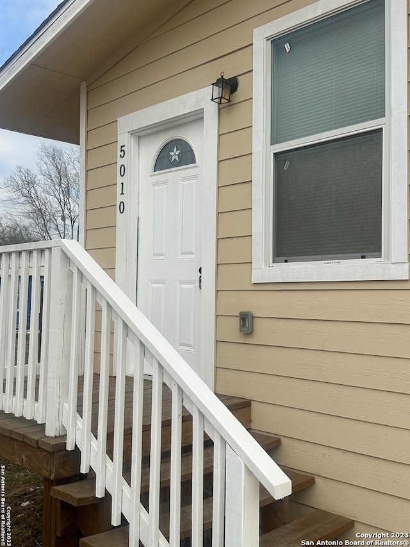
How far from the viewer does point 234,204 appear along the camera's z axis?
10.9 ft

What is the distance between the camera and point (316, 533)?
242cm

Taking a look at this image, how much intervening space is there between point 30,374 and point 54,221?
1296 cm

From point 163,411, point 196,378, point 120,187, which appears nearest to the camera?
point 196,378

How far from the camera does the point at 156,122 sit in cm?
391

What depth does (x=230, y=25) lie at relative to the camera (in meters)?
3.43

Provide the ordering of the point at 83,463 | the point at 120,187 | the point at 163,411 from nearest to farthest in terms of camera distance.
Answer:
the point at 83,463 < the point at 163,411 < the point at 120,187

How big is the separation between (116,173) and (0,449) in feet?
7.39

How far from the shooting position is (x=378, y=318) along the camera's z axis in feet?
8.56

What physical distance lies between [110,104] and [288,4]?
179cm

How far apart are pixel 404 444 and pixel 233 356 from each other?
112 cm

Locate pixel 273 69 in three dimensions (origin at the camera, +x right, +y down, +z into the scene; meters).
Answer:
(0.41, -1.21, 3.18)

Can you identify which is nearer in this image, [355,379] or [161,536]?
[161,536]

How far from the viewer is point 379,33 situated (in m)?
2.71

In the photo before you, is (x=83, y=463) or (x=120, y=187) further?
(x=120, y=187)

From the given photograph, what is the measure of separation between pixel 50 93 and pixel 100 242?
4.89 ft

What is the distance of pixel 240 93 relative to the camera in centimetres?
332

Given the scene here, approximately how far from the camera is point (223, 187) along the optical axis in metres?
3.40

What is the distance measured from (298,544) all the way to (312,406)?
2.42 ft

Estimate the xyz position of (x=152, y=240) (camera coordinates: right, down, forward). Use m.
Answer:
(-0.40, -0.25, 4.05)

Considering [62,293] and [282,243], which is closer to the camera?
[62,293]

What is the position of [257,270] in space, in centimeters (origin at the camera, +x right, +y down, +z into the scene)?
(31, -2, 313)

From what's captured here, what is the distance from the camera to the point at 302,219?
3004 mm
